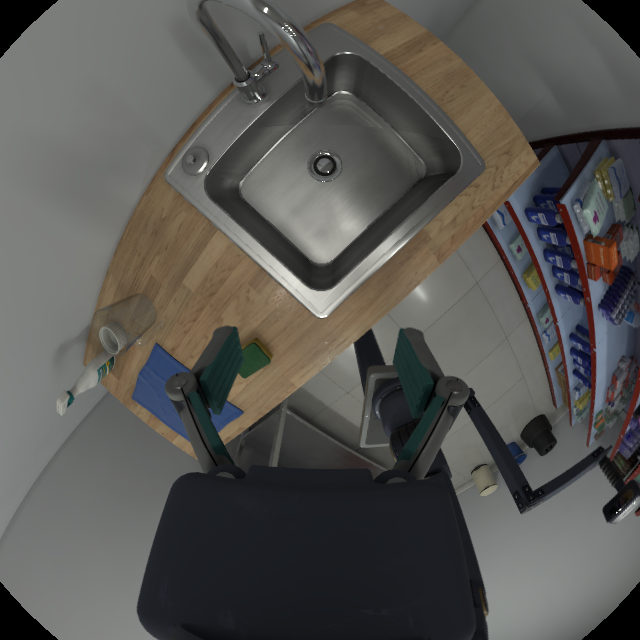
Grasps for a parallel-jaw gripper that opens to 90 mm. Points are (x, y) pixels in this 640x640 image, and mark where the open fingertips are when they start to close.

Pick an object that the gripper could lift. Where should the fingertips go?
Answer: [[244, 75], [268, 87]]

